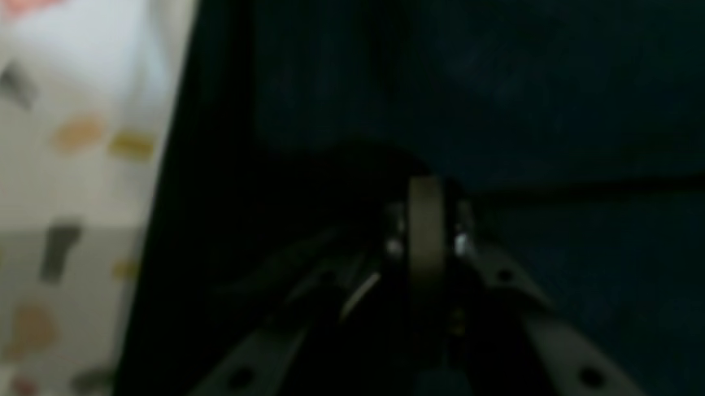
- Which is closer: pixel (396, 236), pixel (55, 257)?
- pixel (396, 236)
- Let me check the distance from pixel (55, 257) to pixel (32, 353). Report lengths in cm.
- 2.5 centimetres
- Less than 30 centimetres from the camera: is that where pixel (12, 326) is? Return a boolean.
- true
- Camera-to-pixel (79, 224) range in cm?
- 12.1 centimetres
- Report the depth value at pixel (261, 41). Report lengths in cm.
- 12.3 centimetres
